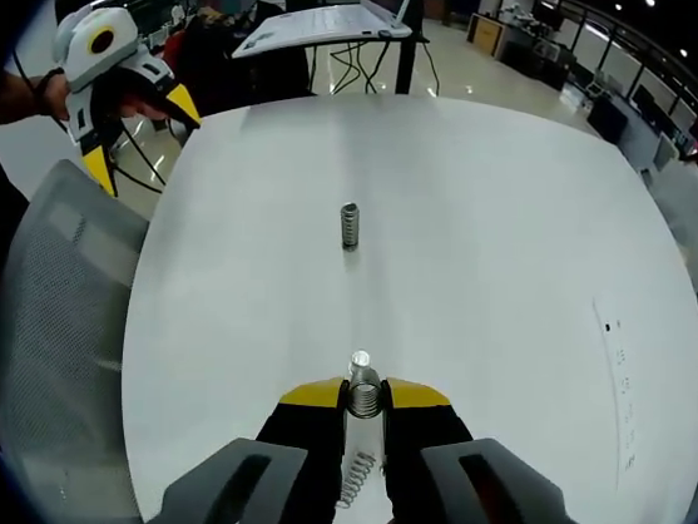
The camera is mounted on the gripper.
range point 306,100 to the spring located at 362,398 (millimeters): 478
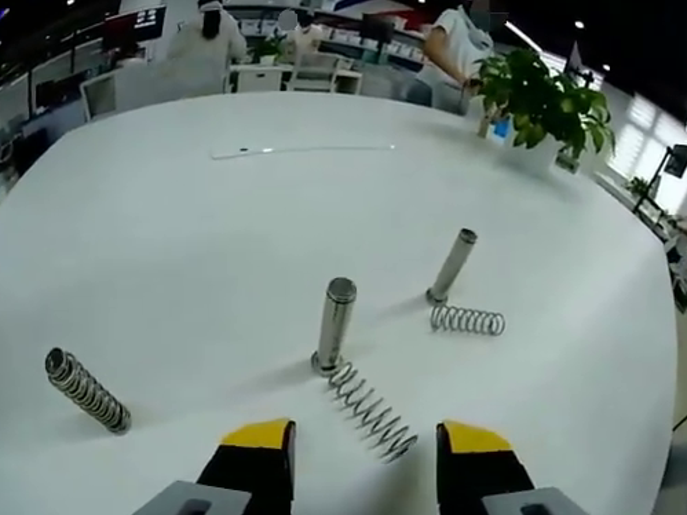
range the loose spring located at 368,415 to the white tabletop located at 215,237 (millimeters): 170
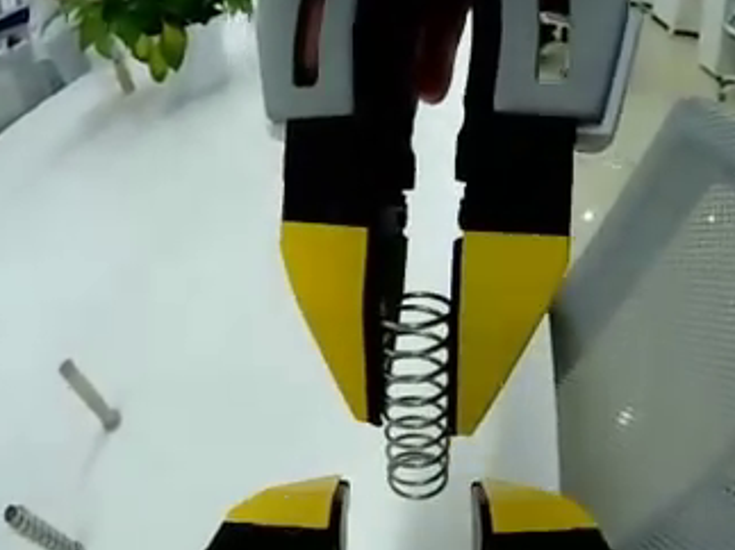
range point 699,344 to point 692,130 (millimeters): 112
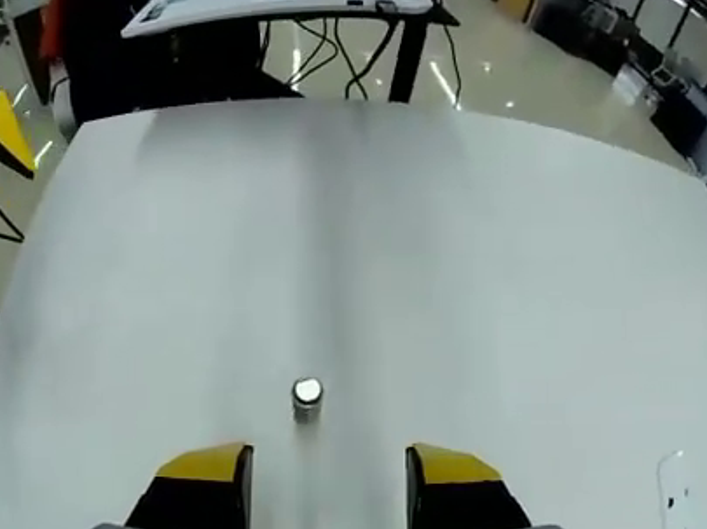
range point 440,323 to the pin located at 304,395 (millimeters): 130
